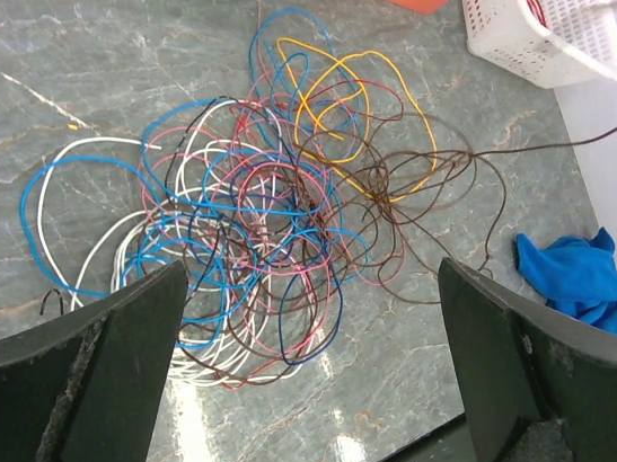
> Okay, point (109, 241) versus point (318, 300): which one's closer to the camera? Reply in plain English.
Point (109, 241) is in front.
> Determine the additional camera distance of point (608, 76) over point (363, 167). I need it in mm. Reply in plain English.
Something like 149 mm.
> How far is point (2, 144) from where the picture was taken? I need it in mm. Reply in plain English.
Estimated at 276 mm.
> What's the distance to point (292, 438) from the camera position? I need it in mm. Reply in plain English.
335 mm, roughly.
